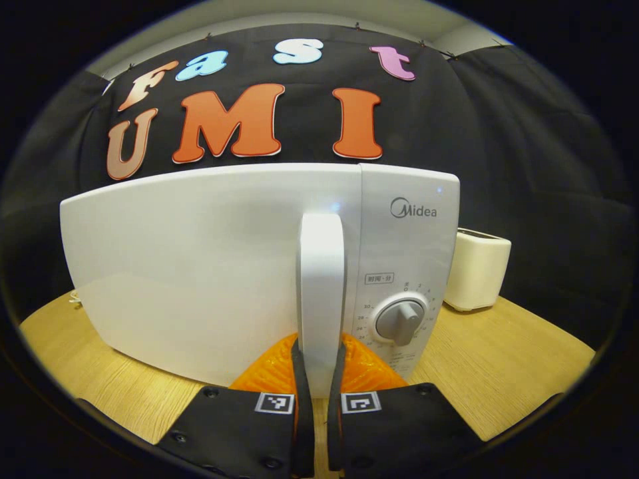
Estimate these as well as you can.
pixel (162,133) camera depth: 52.0 cm
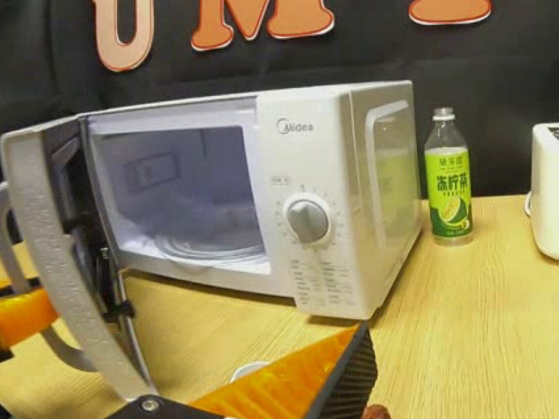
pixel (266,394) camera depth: 11.6 cm
